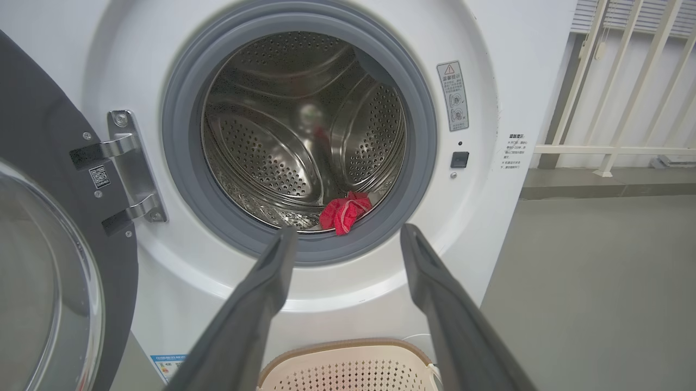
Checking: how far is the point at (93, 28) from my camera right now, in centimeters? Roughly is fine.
24 cm.

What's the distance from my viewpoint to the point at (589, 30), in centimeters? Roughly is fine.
120 cm.

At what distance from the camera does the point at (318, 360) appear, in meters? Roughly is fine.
0.48 m.

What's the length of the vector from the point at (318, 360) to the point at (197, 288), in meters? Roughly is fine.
0.25 m.

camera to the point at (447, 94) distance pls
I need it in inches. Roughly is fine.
13 in.

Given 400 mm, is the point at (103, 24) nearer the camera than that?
Yes.

